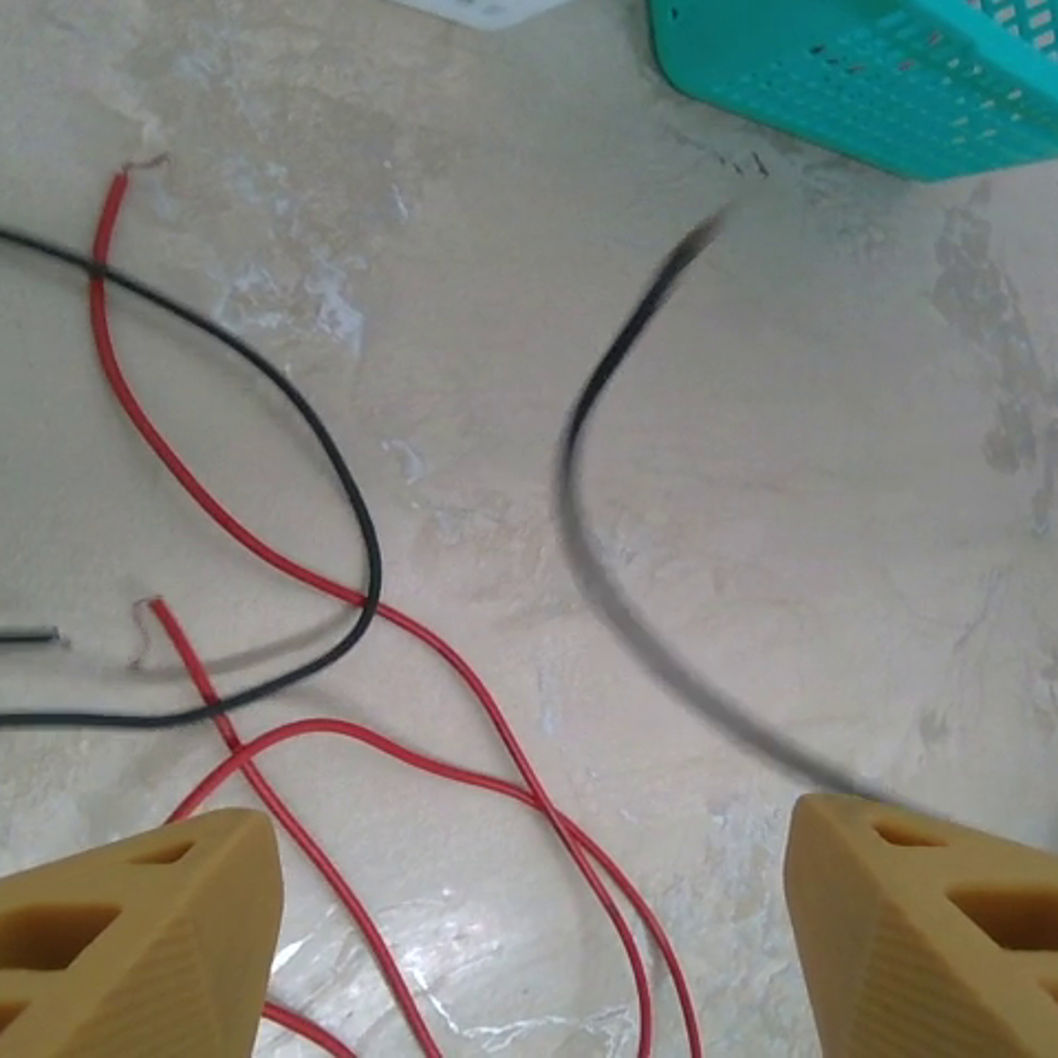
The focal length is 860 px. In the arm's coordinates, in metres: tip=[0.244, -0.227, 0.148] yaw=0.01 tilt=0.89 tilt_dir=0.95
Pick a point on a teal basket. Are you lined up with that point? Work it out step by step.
Teal basket: at (935, 89)
Where the gripper would land if it went straight down: (185, 772)
Error right in the image ≈ 0.219 m
Error up in the image ≈ 0.237 m
Image right, in the arm's axes = (cos(yaw), sin(yaw)) = (cos(0.01), sin(0.01)) = (1.000, 0.010)
Image up, in the arm's axes = (-sin(yaw), cos(yaw)) = (-0.010, 1.000)
Move = error right * image right + error up * image up = 0.219 * (1.000, 0.010) + 0.237 * (-0.010, 1.000) = (0.217, 0.239) m
Goal = tip + move = (0.244, -0.227) + (0.217, 0.239) = (0.461, 0.012) m
Distance to move = sqrt(0.217^2 + 0.239^2) = 0.323 m
Lined up (within 0.02 m)? 0.323 >= 0.02, so no
